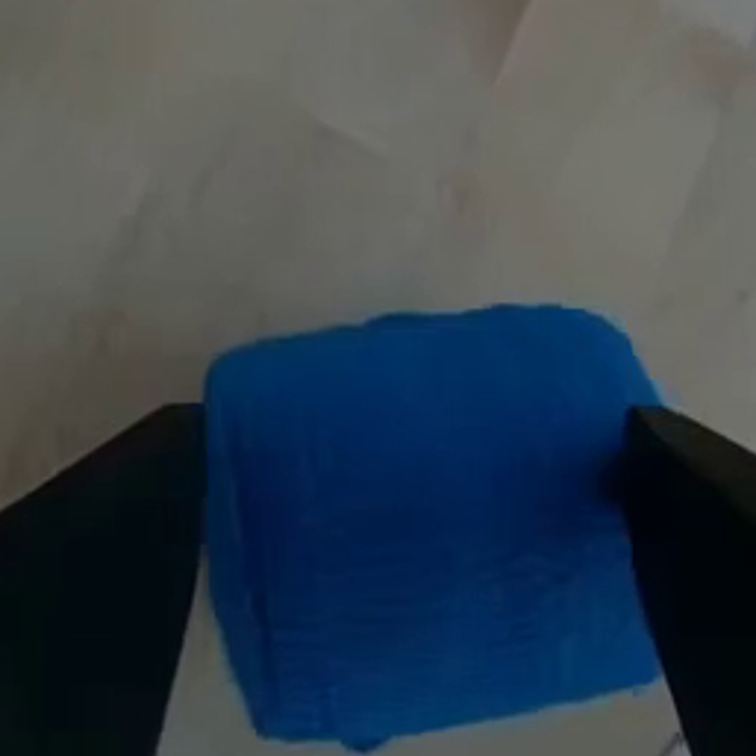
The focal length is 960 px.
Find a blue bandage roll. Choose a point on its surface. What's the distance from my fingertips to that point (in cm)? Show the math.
Where the fingertips would meet: at (404, 440), depth ~ 10.9 cm
Blue bandage roll: at (428, 516), depth ~ 10.6 cm
Ahead = object depth - fingertip depth = 10.6 - 10.9 = -0.3 cm
Right of the fingertips ~ 0.2 cm
Down from the fingertips ~ 0.8 cm
Distance = sqrt(ahead**2 + right**2 + down**2) = sqrt((-0.3)**2 + 0.2**2 + 0.8**2) = 0.9 cm
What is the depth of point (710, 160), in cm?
17.6
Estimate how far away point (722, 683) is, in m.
0.080
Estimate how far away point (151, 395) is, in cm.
14.8
